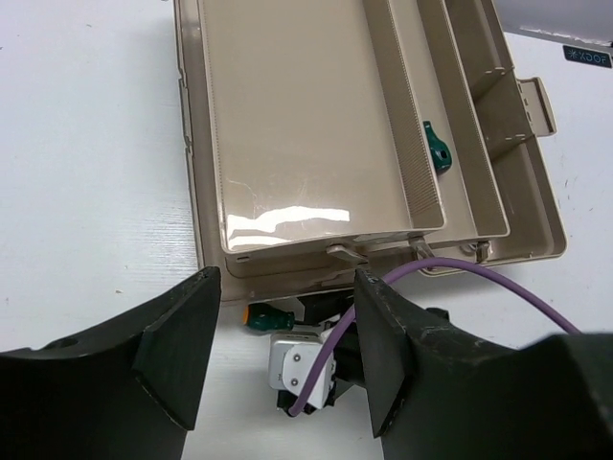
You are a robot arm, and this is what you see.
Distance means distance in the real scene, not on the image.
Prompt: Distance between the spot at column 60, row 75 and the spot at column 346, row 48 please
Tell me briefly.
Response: It's about 38.1 cm.

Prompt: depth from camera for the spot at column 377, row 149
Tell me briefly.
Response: Depth: 33.2 cm.

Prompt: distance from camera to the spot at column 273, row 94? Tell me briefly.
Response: Roughly 32.2 cm from the viewpoint.

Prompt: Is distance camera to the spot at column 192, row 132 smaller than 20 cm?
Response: Nope

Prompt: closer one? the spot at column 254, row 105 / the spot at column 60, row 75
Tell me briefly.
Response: It's the spot at column 254, row 105.

